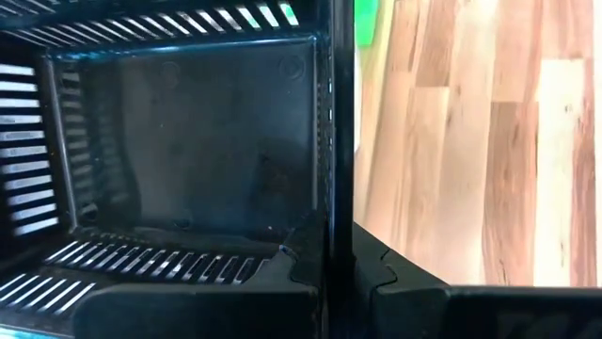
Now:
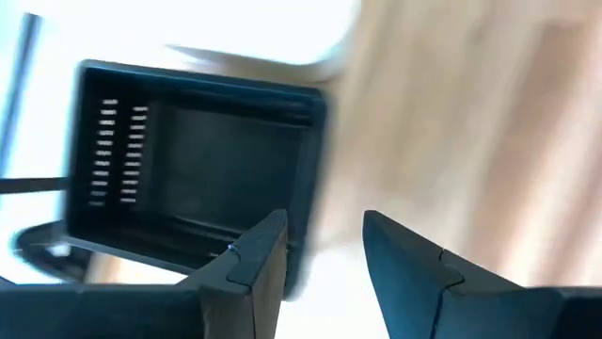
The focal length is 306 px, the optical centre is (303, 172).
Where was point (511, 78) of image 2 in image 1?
[482, 144]
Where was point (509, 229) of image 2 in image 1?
[520, 257]
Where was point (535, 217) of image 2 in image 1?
[539, 243]
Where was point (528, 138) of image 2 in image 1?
[510, 183]
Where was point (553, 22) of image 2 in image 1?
[499, 103]
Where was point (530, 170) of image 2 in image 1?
[520, 207]
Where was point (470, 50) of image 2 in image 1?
[447, 131]
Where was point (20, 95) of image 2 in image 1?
hidden
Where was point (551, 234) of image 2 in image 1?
[559, 256]
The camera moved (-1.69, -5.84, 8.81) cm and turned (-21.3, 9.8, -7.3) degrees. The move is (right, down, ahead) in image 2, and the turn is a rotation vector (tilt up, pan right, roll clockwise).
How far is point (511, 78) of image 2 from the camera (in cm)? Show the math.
In image 1: (482, 144)
Lens distortion: small
Corrected for the turn = (482, 144) rotated by (21.3, -9.8, 7.3) degrees = (439, 49)
Parallax in x = 439 - 511 = -72 px
Pixels from centre = 439 - 303 = 136 px
Depth = (focal length * move right - pixels from centre * move ahead) / parallax = (306 * (-1.69) - 136 * 8.81) / (-72) = (-517.14 - 1198.16) / (-72) = -1715.3 / (-72) = 23.8 cm
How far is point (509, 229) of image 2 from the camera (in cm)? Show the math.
In image 1: (520, 257)
Lens distortion: small
Corrected for the turn = (520, 257) rotated by (21.3, -9.8, 7.3) degrees = (438, 159)
Parallax in x = 438 - 509 = -71 px
Pixels from centre = 438 - 303 = 135 px
Depth = (focal length * move right - pixels from centre * move ahead) / parallax = (306 * (-1.69) - 135 * 8.81) / (-71) = (-517.14 - 1189.35) / (-71) = -1706.49 / (-71) = 24.0 cm
